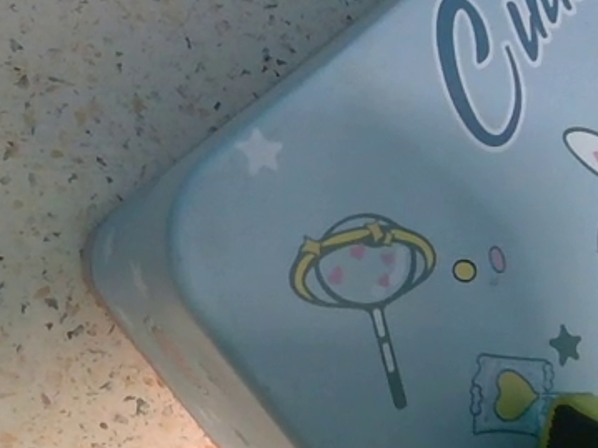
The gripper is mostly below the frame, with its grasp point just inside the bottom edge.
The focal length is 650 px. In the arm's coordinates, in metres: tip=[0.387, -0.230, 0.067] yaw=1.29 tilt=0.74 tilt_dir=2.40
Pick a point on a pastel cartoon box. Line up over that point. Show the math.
Pastel cartoon box: pixel (467, 222)
Spot straight below the gripper: (211, 430)
Offset right in the picture ≈ 0.031 m
Offset up in the picture ≈ 0.030 m
Picture right, in the arm's axes = (cos(yaw), sin(yaw)) = (cos(1.29), sin(1.29)) = (0.277, 0.961)
Picture up, in the arm's axes = (-sin(yaw), cos(yaw)) = (-0.961, 0.277)
Move = offset right · picture right + offset up · picture up = 0.031 · (0.277, 0.961) + 0.030 · (-0.961, 0.277) = (-0.020, 0.038) m
New position = tip + move = (0.387, -0.230) + (-0.020, 0.038) = (0.367, -0.192) m
Distance to move = √((-0.020)² + 0.038²) = 0.043 m
Lined up already (within 0.02 m)? 0.043 ≥ 0.02, so no
